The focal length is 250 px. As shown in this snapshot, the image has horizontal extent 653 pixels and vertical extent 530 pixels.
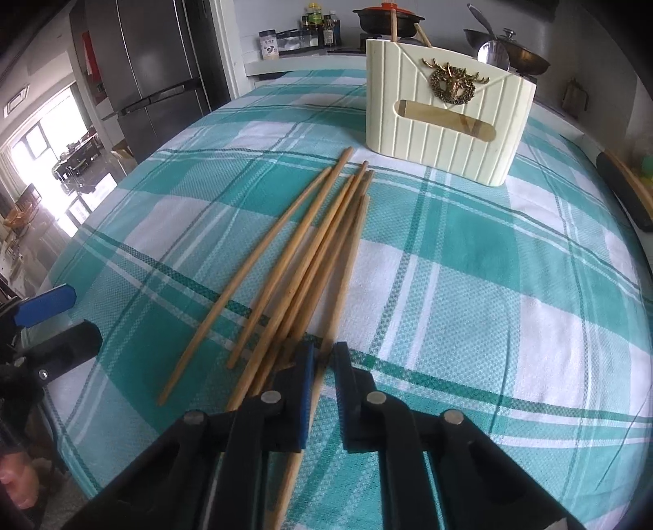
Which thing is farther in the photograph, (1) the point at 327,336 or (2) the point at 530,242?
(2) the point at 530,242

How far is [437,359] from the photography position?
0.400 ft

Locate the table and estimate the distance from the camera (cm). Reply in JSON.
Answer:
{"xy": [510, 285], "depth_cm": 14.2}

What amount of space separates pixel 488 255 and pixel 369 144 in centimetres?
16.8

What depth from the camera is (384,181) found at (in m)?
0.206

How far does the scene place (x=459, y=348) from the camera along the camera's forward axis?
0.123m

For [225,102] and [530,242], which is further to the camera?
[225,102]

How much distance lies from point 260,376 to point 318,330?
41mm

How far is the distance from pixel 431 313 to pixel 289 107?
1.269 feet

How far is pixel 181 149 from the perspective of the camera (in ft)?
0.987

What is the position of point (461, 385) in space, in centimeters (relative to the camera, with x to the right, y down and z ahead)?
(7.5, 5.6, 11.2)

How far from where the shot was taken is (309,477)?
93 mm

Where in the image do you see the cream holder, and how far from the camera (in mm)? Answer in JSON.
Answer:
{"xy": [444, 122], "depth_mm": 173}

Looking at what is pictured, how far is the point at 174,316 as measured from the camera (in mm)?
147

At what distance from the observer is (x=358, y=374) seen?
0.320 feet

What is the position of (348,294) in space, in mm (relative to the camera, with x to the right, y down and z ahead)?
(15, 8, 147)

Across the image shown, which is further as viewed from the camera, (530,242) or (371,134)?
(371,134)

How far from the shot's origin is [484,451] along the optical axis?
4.9 centimetres

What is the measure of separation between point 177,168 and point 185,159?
25 mm
